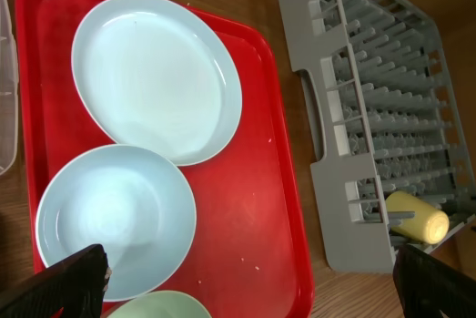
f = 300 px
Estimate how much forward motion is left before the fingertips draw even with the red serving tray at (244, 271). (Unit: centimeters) It's 17.9 centimeters.
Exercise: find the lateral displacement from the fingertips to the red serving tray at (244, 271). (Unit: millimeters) 10 millimeters to the left, approximately.
